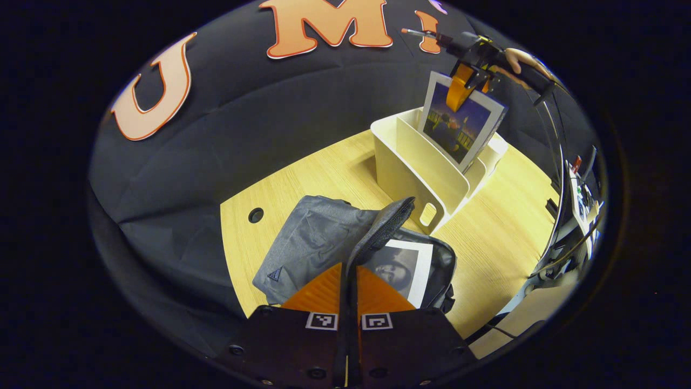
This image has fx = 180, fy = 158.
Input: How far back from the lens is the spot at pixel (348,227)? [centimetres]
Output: The spot at pixel (348,227) sits about 38.1 centimetres away.
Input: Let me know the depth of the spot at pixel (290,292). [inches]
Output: 11.9 inches or so.
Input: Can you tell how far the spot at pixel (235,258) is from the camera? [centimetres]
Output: Depth: 40.3 centimetres.
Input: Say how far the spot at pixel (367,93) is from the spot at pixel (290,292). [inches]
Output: Just about 26.5 inches.
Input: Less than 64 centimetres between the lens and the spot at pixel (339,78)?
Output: yes
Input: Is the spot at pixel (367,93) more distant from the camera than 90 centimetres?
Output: no
